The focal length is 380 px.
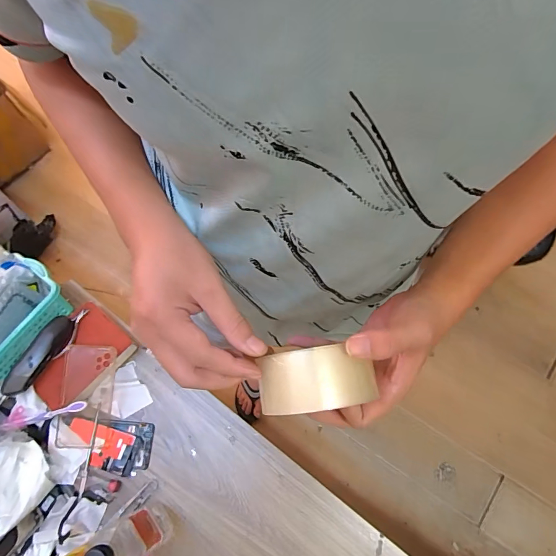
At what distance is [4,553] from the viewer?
510mm

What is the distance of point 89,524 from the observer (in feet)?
1.775

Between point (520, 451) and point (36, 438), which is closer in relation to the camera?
point (36, 438)

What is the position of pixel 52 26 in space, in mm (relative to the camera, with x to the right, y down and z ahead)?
(-117, -128, 211)

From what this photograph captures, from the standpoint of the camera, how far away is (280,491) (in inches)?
22.29

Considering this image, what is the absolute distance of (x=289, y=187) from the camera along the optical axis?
26.9cm

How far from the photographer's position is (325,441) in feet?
4.126

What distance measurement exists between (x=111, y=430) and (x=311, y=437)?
0.821m

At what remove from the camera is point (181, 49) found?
0.193 meters

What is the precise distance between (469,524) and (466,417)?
33.3 centimetres

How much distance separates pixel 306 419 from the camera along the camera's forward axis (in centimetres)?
127.7

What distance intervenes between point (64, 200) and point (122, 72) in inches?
65.95

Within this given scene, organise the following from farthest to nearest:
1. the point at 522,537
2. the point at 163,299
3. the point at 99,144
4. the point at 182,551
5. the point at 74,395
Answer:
1. the point at 522,537
2. the point at 74,395
3. the point at 182,551
4. the point at 99,144
5. the point at 163,299

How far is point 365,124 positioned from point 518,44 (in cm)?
6.9

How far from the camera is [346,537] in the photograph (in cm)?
53.8

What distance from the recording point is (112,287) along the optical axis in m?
1.469

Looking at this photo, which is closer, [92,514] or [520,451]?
[92,514]

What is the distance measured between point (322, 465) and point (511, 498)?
1.993 feet

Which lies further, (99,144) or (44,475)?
(44,475)

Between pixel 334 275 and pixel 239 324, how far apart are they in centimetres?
9.6

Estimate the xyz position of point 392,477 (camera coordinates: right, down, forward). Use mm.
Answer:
(384, 673, 1230)

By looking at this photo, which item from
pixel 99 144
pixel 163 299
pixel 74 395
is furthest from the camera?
pixel 74 395

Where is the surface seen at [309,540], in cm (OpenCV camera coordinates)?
(4.8, 39.4, 53.5)
